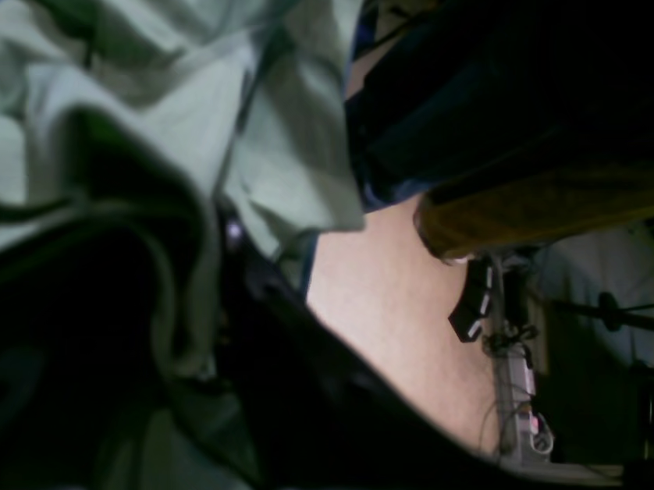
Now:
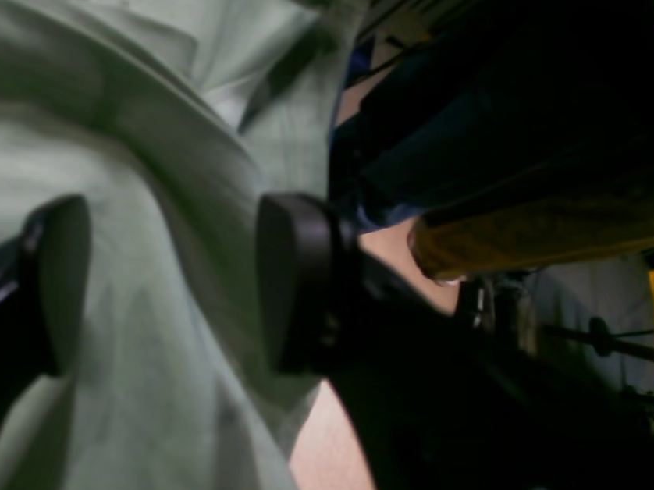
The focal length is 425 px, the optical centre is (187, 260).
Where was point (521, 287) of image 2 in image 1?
[530, 264]
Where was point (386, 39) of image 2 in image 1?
[390, 9]
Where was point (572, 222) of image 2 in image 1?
[580, 194]
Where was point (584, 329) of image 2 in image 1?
[594, 304]
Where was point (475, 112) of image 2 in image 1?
[483, 80]
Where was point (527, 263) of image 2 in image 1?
[537, 236]
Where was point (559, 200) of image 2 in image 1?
[566, 172]
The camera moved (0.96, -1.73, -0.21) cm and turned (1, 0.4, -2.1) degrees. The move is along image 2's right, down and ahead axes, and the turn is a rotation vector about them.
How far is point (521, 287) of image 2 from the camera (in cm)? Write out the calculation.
Match in image 1: (530, 264)
Lens distortion: small
With the camera's turn undone = (530, 264) rotated by (-1, -0.4, 2.1) degrees = (525, 284)
Parallax in x = 525 - 521 = 4 px, too small to triangulate
Depth by eye ≈ 175.4 cm
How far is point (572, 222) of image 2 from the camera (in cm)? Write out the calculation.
Match in image 1: (580, 194)
Lens distortion: too large to triangulate
Depth by eye ≈ 117.2 cm
